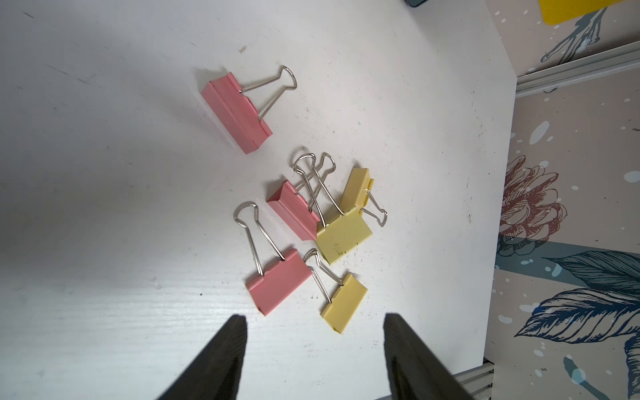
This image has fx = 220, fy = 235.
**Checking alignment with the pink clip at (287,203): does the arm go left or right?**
left

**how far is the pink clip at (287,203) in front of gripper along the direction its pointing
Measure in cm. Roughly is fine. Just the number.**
10

